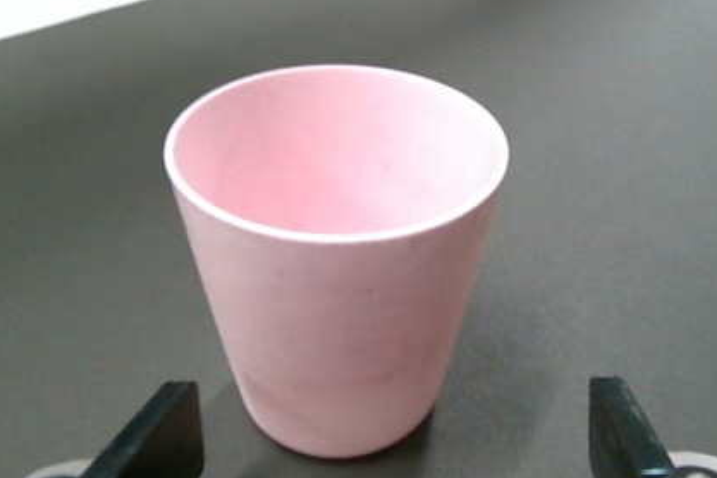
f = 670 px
hand move to the cup at pixel column 337, row 186 = Left by 1.9 cm; up by 5.6 cm; forward by 3.0 cm
